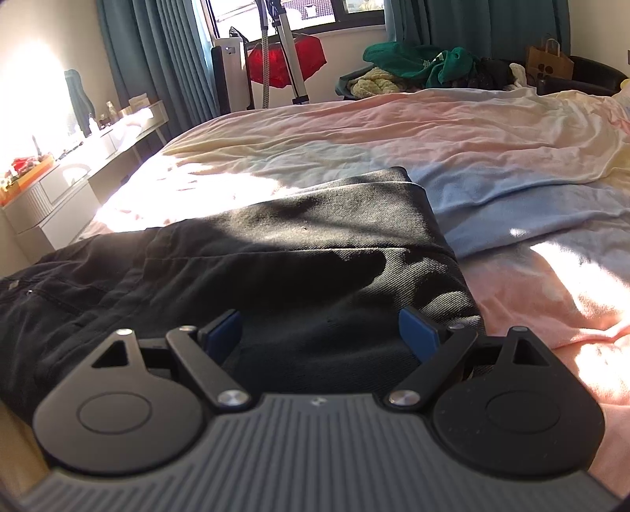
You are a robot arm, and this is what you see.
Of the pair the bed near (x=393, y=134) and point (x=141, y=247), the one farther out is the bed near (x=393, y=134).
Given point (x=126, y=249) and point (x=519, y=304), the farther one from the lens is point (x=126, y=249).
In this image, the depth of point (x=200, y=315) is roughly 0.195 m.
